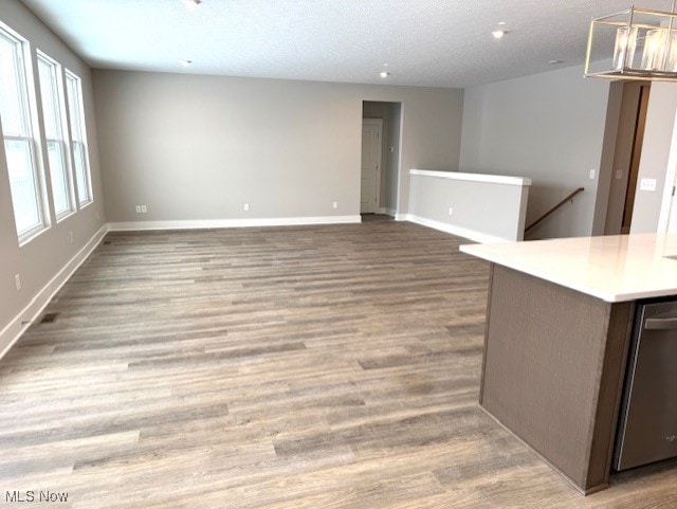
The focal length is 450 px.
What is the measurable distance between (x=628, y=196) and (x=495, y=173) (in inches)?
92.2

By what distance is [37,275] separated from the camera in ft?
13.3

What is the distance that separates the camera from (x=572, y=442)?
195 centimetres

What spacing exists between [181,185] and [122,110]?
1533 millimetres

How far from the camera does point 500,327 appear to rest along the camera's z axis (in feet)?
7.68

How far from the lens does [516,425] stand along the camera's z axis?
2.29 m

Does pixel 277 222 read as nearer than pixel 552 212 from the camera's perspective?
No

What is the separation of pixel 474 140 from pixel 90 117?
691 cm

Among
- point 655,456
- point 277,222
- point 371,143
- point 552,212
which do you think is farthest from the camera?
point 371,143

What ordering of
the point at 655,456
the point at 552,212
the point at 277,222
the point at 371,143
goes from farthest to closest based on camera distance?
the point at 371,143 > the point at 277,222 > the point at 552,212 > the point at 655,456

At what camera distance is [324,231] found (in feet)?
26.7

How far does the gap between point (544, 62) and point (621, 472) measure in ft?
19.7

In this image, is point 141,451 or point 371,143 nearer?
point 141,451

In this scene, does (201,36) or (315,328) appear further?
(201,36)

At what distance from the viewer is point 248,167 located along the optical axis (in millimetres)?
8320

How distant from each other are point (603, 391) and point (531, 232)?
20.5 feet

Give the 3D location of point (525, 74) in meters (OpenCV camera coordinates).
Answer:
(3.06, -2.95, 7.38)

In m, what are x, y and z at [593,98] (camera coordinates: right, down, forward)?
(3.59, -2.19, 6.33)

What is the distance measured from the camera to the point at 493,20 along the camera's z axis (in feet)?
14.5

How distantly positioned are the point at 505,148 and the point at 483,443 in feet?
22.8

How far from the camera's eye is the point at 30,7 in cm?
414

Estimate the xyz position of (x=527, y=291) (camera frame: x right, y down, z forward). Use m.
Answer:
(0.90, 0.18, 2.15)

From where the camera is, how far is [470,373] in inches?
117
